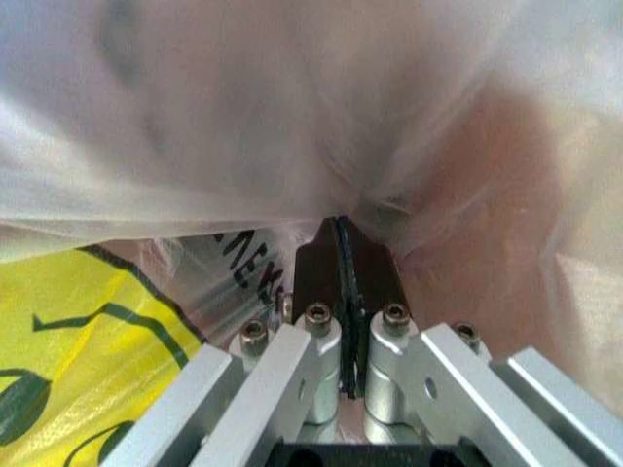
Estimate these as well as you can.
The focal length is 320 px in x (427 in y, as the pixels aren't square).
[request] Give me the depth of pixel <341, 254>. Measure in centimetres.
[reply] Roughly 11.7 centimetres.
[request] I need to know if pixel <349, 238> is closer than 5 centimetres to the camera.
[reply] No.
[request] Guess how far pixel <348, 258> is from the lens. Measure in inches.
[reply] Roughly 4.5 inches.
